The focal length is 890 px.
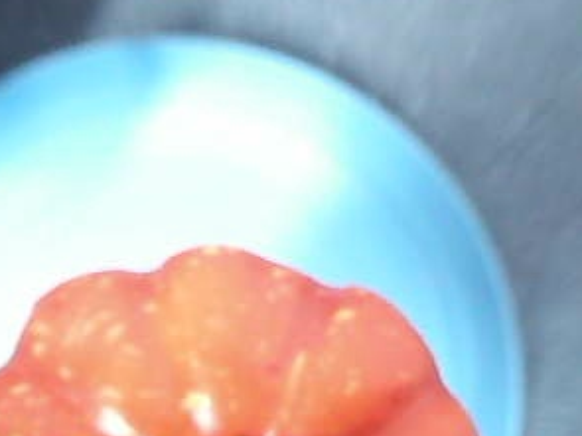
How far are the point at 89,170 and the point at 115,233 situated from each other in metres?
0.021

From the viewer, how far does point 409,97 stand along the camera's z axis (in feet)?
0.976

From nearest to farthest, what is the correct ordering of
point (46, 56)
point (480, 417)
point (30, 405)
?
point (30, 405), point (480, 417), point (46, 56)

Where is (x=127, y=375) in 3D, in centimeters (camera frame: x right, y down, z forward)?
(-1.9, 1.9, 10.3)

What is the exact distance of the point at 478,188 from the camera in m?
0.294

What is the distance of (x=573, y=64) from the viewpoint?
0.998ft

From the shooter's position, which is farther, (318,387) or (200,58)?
(200,58)

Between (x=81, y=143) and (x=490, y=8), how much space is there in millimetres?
139

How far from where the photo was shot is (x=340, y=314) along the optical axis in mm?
114

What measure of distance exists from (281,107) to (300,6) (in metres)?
0.042

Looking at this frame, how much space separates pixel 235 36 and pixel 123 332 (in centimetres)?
20.2

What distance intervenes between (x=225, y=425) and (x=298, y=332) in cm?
1.6

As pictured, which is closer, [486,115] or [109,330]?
[109,330]

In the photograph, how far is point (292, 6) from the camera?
300mm

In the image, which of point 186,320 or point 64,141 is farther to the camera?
point 64,141

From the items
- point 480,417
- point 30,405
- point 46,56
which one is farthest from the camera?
point 46,56

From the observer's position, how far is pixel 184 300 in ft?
0.364

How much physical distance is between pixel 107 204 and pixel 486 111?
0.411 ft

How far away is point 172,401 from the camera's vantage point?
0.102 m

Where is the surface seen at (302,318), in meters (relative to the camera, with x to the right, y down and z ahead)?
(0.002, 0.013, 0.111)

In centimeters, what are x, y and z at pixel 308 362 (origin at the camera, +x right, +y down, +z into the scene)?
(0.2, 1.7, 10.7)

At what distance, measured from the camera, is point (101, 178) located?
0.917ft

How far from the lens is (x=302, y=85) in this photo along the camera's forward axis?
27.2 centimetres
